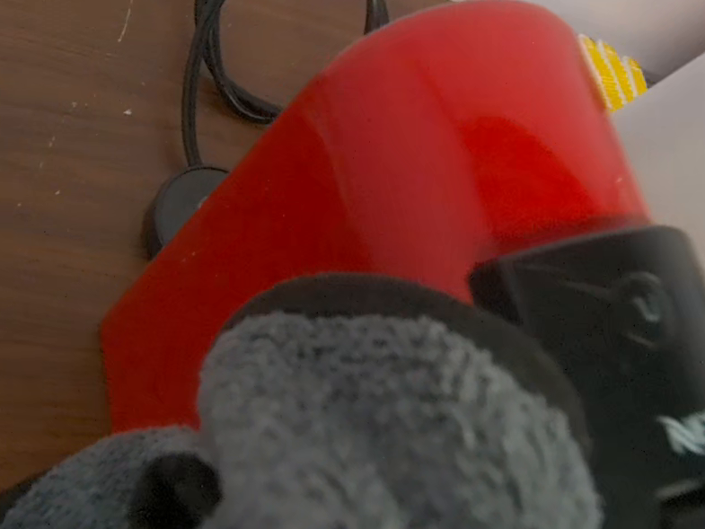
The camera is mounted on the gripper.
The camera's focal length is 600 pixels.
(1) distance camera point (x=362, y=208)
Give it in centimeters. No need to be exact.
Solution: Around 12 centimeters.
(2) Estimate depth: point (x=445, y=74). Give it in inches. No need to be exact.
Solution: Roughly 5 inches from the viewpoint.
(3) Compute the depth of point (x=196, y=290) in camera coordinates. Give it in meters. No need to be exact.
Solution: Approximately 0.18 meters.
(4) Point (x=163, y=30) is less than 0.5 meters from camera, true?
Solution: Yes.
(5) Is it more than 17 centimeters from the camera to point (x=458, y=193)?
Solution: No.
